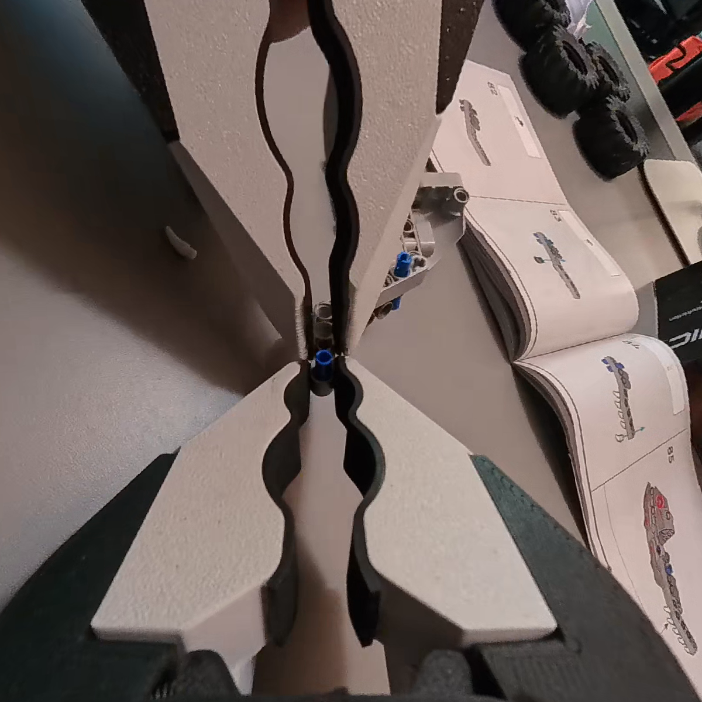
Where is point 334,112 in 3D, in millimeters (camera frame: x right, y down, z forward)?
(-6, -70, 151)

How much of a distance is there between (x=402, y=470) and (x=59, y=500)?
0.282 ft

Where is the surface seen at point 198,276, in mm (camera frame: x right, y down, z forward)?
(-51, -23, 157)

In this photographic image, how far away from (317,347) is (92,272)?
0.228 feet

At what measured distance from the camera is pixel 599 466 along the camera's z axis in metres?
0.228

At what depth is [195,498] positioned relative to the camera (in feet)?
0.262

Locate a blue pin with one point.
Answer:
(322, 365)

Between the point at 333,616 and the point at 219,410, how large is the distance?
7.2cm

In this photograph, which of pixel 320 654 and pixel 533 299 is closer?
pixel 320 654

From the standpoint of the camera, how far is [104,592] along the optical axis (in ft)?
0.203

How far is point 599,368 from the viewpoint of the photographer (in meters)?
0.249

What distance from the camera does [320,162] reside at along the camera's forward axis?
0.215 meters

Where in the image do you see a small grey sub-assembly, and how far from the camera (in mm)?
[424,233], 213 mm

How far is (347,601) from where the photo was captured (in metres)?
0.140

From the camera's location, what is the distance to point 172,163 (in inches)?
6.67

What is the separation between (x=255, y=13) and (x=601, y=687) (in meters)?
0.130

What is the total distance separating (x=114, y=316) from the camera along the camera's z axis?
0.136m
